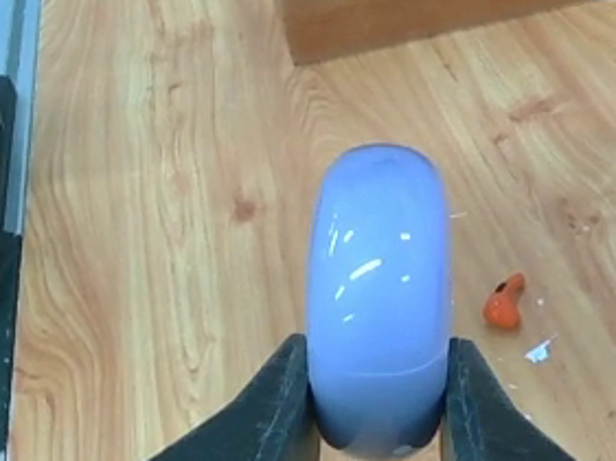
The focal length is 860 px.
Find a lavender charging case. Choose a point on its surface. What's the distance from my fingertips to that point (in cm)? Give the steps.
Where the fingertips would meet: pixel (384, 359), depth ≈ 14.9 cm
Lavender charging case: pixel (380, 251), depth ≈ 11.7 cm
Ahead = object depth - fingertip depth = 11.7 - 14.9 = -3.2 cm
Right of the fingertips ≈ 0.1 cm
Down from the fingertips ≈ -1.9 cm
Total distance = √(ahead² + right² + down²) = √((-3.2)² + 0.1² + (-1.9)²) = 3.7 cm
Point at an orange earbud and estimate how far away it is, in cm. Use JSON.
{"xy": [503, 306], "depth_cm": 37.0}
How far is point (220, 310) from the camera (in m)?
0.397
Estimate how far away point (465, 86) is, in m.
0.501
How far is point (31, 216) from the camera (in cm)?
45.5
